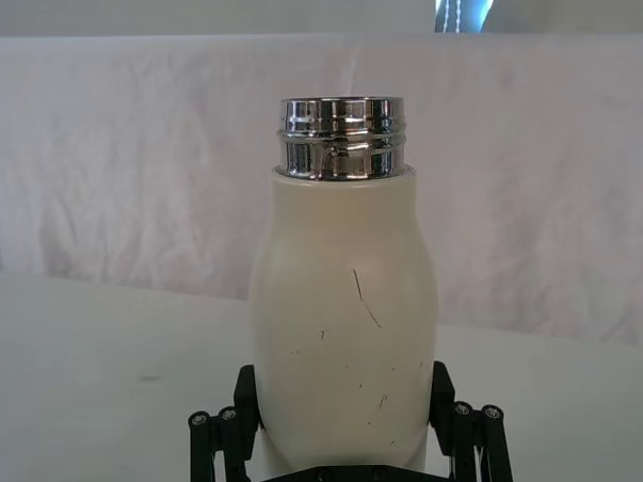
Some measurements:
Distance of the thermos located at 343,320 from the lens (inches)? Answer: 5.1 inches
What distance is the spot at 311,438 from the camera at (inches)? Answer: 5.6 inches
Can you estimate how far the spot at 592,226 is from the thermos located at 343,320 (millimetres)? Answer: 447 millimetres
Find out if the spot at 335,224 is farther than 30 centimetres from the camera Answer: No
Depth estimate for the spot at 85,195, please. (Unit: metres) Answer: 0.589 metres
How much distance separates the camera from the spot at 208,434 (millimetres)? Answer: 145 millimetres
